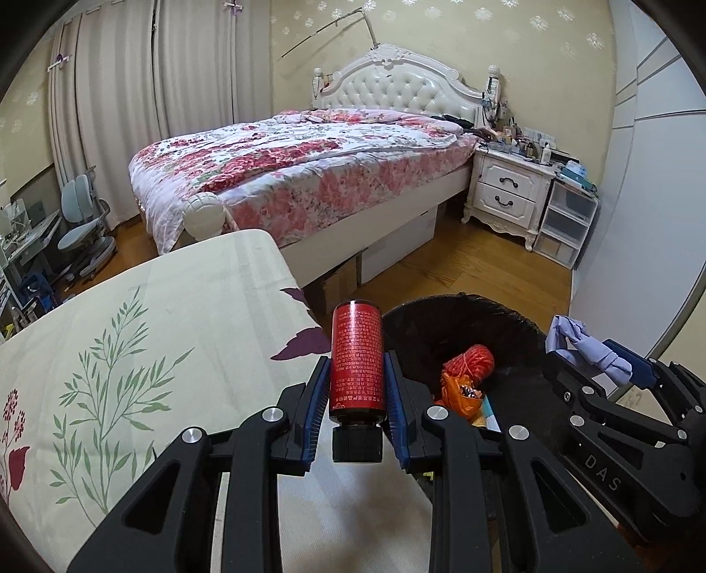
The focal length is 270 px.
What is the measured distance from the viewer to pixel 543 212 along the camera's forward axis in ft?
4.389

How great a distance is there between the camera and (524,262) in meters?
1.396

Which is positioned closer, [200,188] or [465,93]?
[200,188]

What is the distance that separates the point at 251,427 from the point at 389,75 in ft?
8.337

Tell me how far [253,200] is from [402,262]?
0.937 meters

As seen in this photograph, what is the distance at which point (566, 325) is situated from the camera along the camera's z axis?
0.131 m

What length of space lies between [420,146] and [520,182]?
2.501 ft

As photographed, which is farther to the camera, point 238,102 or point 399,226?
point 238,102

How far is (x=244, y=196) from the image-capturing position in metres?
0.549

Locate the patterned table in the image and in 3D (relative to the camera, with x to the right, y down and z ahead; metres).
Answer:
(177,309), at (-0.173, 0.013, 0.224)

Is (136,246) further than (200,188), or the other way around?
(136,246)

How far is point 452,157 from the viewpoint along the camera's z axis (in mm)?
1231

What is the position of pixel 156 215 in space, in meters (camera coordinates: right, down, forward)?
(-0.471, -0.192, 0.499)

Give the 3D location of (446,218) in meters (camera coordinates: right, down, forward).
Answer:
(0.643, -0.544, 1.763)

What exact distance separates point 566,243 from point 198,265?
186.3 cm

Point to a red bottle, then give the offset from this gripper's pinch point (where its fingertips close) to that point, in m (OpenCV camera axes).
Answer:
(356,362), offset (0.001, -0.009, -0.027)

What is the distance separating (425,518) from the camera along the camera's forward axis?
11.2 cm

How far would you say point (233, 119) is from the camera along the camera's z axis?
7.415 ft

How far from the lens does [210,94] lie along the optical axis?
6.224 ft
